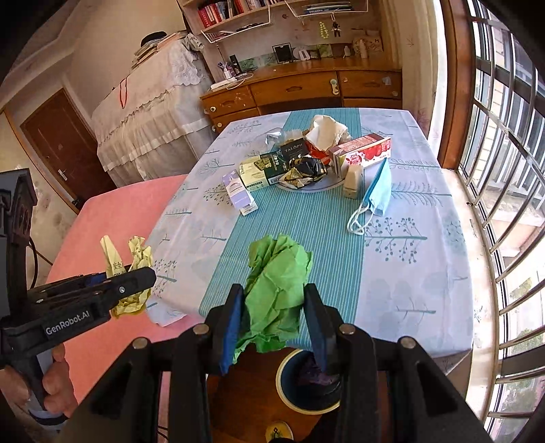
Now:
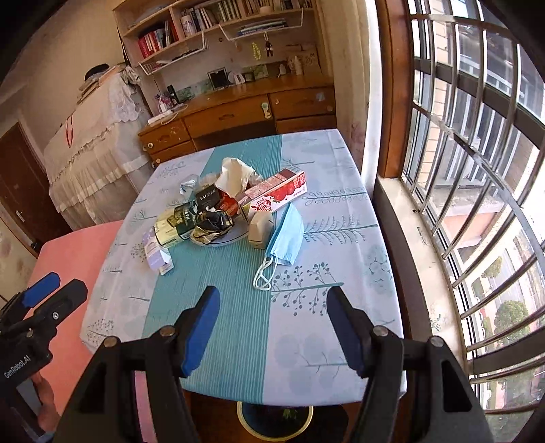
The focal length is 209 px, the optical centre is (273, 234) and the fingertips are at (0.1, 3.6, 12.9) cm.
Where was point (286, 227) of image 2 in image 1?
[381, 179]
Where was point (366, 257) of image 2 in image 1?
[443, 219]
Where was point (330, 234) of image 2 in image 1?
[413, 195]
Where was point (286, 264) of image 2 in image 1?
[378, 214]
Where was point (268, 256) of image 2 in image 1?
[365, 202]
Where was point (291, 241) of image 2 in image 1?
[384, 193]
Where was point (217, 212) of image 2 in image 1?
[313, 159]
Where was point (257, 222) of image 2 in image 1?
[354, 171]
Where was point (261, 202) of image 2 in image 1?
[354, 157]
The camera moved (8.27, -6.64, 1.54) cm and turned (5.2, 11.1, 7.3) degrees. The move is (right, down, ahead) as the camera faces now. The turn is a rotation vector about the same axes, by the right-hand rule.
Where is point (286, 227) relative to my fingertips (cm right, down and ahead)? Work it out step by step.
Same point in image 1: (381, 179)
Lens distortion: too large to triangulate
Depth by eye ~ 30.7 cm
Right of the camera = (x - centre x) * depth / focal length = (286 - 273) * 30.7 / 209 = 1.9 cm
Down from the camera = (y - centre y) * depth / focal length = (227 - 234) * 30.7 / 209 = -1.0 cm
From the fingertips = (right, down, depth) - fingertips = (1.9, -1.0, 30.7) - (0.1, 3.6, 12.9) = (1.8, -4.6, 17.8) cm
Between the fingers? no
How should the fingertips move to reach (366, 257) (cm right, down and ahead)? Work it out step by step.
Same point in image 1: (443, 219)
Lens distortion: too large to triangulate
Depth by eye ~ 30.1 cm
Right of the camera ~ 14.4 cm
Down from the camera ~ 3.5 cm
From the fingertips = (right, down, depth) - fingertips = (14.4, 3.5, 30.1) - (0.1, 3.6, 12.9) = (14.3, -0.1, 17.2) cm
Between the fingers? no
